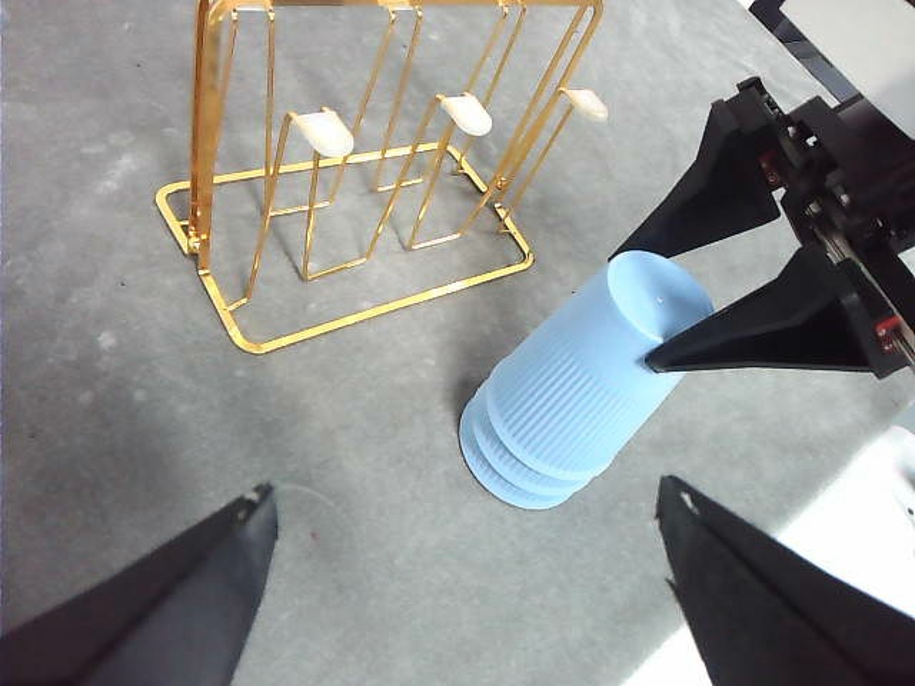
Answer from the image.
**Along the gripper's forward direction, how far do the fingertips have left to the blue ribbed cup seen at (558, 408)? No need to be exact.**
About 7 in

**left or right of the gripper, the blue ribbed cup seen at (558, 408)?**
Right

